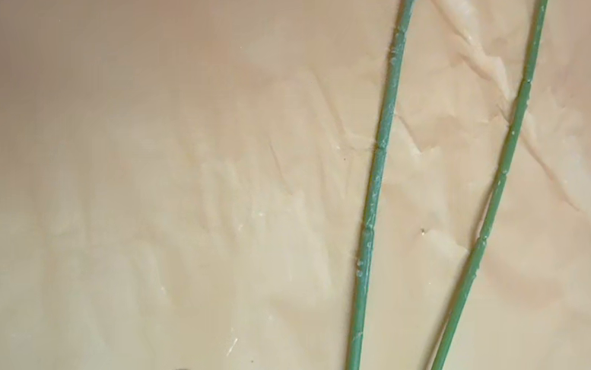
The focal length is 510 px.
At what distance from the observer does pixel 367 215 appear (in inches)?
9.25

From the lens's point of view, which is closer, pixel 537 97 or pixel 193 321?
pixel 193 321

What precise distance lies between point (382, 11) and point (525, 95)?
0.339ft

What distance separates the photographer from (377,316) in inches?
9.74

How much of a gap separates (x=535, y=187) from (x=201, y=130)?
193 mm

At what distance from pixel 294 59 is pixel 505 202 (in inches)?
5.74

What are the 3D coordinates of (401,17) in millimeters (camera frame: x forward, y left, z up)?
(224, -49, 72)

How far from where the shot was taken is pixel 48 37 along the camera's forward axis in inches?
6.90

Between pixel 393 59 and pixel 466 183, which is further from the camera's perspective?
pixel 466 183

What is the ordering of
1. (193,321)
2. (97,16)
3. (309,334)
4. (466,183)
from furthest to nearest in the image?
1. (466,183)
2. (309,334)
3. (193,321)
4. (97,16)

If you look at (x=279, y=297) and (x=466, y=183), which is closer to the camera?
(x=279, y=297)

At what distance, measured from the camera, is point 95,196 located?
7.48 inches

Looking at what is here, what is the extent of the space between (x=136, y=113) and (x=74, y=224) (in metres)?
0.038

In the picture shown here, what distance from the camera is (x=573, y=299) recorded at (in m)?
0.310

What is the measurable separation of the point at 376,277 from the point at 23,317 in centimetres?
13.3

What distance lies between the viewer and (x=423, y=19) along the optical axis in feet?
0.753

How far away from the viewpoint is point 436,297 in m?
0.261

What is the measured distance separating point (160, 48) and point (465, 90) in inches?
5.74

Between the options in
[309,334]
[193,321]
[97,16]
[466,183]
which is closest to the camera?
[97,16]

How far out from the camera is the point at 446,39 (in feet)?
0.778

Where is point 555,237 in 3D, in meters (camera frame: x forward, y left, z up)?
(0.295, -0.160, -0.031)

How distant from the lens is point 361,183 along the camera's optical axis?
23.2cm

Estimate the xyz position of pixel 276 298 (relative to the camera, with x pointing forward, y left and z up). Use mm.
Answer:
(225, 5, -42)
